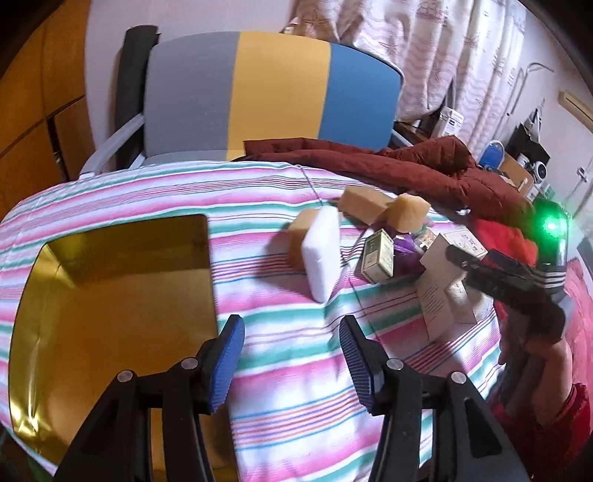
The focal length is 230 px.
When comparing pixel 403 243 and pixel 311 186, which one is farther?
pixel 311 186

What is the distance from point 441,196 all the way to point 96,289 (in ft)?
2.206

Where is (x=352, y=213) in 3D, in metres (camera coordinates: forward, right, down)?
(0.352, 0.097, -0.072)

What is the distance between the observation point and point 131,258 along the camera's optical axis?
24.6 centimetres

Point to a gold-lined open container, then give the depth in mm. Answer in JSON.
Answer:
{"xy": [111, 296], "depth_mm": 209}

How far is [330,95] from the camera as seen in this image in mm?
763

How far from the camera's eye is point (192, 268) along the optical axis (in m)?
0.256

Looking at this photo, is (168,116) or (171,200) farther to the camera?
(168,116)

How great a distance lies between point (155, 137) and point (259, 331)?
94.7 cm

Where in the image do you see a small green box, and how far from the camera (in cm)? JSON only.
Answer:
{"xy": [377, 257], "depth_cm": 26.5}

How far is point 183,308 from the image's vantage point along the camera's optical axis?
22.3cm

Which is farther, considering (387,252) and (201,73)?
(201,73)

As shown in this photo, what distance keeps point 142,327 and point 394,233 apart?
0.358 m

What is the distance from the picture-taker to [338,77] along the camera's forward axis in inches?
28.13

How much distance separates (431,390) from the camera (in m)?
0.061

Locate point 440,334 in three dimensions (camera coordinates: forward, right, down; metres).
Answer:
(0.228, 0.184, 0.094)

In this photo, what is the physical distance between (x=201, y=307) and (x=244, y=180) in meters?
0.246

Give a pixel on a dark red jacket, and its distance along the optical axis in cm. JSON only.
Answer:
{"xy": [426, 167], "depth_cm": 42.2}

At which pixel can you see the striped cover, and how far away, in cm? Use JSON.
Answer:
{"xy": [296, 389], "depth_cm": 19.0}

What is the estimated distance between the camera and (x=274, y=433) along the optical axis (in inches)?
6.21

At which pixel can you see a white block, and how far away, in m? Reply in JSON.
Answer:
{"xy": [322, 252], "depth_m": 0.200}

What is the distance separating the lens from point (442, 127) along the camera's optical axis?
87.2 centimetres
